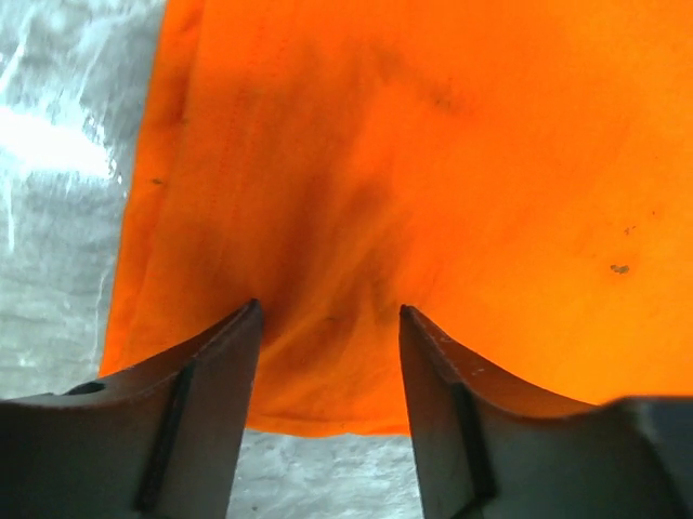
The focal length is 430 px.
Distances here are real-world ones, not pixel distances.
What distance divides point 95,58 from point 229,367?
84 mm

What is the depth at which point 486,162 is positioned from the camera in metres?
0.149

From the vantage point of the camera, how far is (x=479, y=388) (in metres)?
0.077

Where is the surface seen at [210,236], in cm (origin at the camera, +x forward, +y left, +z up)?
(13.1, 4.2, 0.8)

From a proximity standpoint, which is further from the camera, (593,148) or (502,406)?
(593,148)

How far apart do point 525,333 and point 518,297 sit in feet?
0.079

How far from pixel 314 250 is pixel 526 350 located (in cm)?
12.6

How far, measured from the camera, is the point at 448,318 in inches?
7.09

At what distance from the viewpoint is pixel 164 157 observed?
11.7 cm

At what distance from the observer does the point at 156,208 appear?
4.81 inches

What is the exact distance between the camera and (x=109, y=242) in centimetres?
12.5

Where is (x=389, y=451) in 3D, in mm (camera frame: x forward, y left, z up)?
(216, -23, -97)

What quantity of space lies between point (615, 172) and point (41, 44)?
193 mm

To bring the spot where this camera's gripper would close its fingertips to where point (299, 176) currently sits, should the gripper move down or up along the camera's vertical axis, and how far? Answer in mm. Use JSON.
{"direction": "up", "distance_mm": 44}

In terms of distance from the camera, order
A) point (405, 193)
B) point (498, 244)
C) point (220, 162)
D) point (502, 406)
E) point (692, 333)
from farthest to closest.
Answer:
point (692, 333)
point (498, 244)
point (405, 193)
point (220, 162)
point (502, 406)

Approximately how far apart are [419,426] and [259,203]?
0.261 feet

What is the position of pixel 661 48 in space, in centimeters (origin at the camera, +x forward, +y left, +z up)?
(14.8, -11.1, 7.5)

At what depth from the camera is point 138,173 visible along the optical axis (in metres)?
0.117

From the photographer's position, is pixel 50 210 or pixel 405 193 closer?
pixel 50 210

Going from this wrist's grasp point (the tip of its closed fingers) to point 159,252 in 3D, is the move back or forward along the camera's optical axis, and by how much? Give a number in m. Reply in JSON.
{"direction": "back", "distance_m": 0.021}

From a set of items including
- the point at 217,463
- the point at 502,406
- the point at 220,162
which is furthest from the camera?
the point at 220,162

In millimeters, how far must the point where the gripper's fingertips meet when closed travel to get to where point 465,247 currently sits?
59

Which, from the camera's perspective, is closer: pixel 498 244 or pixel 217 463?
pixel 217 463

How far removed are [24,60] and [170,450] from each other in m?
0.097

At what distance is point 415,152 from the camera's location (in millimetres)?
140

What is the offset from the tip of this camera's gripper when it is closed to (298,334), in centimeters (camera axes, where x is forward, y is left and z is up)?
(0.9, 1.2, -0.9)

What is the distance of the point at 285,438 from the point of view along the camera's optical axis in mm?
188
